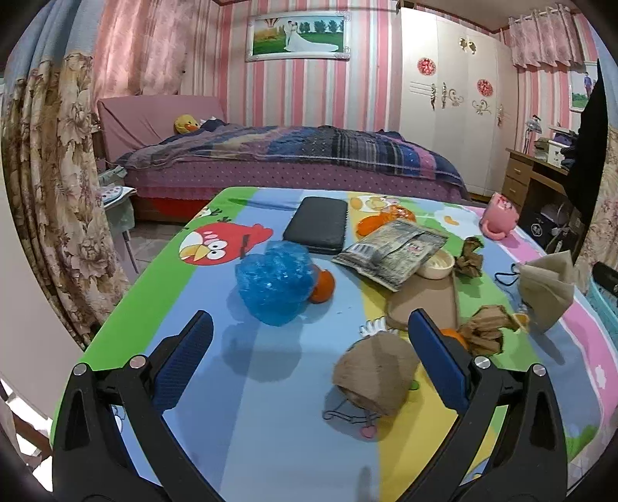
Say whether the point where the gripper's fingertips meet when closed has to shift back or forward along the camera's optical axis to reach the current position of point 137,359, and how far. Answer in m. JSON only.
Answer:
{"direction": "back", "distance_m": 0.070}

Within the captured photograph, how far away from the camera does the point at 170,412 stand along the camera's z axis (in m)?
0.117

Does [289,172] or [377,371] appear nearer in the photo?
[377,371]

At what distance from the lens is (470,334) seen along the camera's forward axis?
15.3 cm

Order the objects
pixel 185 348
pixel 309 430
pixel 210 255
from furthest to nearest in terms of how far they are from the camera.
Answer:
pixel 210 255
pixel 309 430
pixel 185 348

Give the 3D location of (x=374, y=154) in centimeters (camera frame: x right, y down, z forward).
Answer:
(31.6, -44.2, 106.7)

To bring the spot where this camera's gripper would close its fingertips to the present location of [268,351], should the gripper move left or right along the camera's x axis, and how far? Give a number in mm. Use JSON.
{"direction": "left", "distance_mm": 32}

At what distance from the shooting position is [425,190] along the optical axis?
3.470 feet

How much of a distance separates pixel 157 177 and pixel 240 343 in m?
1.435

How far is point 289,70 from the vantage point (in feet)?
7.963

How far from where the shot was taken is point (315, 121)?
2.750 meters

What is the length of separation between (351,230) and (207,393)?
0.959ft

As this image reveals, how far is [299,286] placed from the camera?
0.180 meters

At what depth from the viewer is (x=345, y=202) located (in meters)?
0.412

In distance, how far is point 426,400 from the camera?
0.438ft

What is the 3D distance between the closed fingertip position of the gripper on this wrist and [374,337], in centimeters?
6.5

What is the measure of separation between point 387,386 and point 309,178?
108.3cm

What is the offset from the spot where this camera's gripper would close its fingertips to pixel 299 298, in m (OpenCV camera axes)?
(-0.007, 0.007, 0.053)

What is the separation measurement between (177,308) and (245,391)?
11.4 cm

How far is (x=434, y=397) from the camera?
13.5 centimetres

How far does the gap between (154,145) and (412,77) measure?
244.2 centimetres

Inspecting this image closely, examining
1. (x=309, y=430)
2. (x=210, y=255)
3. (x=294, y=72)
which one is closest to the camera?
(x=309, y=430)

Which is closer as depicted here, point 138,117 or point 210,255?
point 210,255

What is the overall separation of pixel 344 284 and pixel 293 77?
3113 mm

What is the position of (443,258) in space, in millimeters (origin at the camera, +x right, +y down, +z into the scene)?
(172, 17, 269)

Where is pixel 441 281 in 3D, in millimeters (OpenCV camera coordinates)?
(157, 42, 249)
